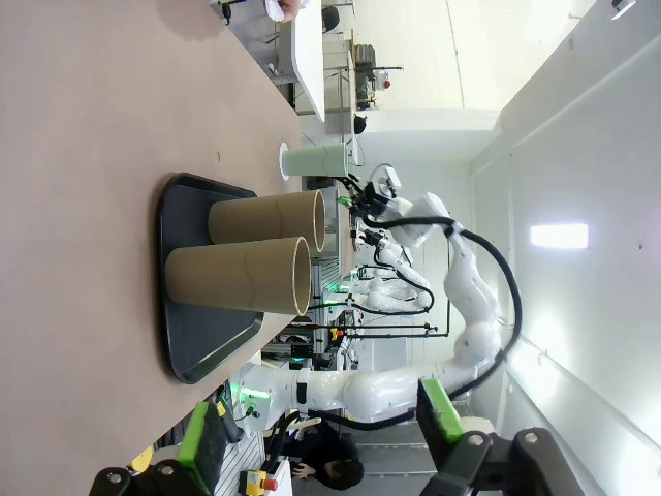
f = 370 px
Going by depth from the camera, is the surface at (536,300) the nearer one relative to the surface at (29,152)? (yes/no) no
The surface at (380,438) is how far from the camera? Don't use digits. three hundred fifty-six centimetres
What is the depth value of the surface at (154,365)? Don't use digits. thirty-eight centimetres
